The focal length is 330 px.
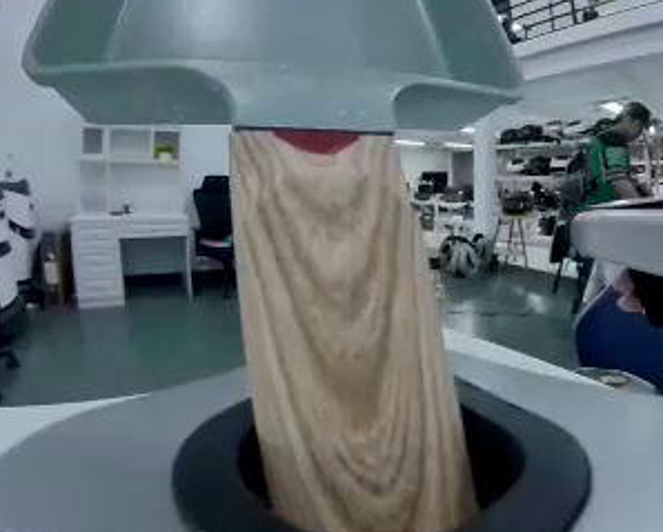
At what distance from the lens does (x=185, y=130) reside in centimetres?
312.7

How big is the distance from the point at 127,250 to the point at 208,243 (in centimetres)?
91.3

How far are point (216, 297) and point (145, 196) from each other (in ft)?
3.97

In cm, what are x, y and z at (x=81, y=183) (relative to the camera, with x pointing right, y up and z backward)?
(-235.5, 63.8, -273.1)

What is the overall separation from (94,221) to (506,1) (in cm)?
539.6

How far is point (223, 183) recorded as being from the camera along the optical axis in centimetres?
338.5

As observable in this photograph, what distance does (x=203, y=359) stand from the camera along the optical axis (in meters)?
2.21

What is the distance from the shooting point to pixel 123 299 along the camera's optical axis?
2.87 meters

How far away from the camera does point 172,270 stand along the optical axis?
11.822 feet

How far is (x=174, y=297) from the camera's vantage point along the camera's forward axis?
3166mm

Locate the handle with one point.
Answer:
(343,359)

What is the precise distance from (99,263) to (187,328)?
99.4 centimetres

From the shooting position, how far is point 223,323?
270.0cm

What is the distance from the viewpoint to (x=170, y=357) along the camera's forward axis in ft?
7.15

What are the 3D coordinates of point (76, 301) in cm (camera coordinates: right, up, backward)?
(-228.3, -42.9, -276.4)
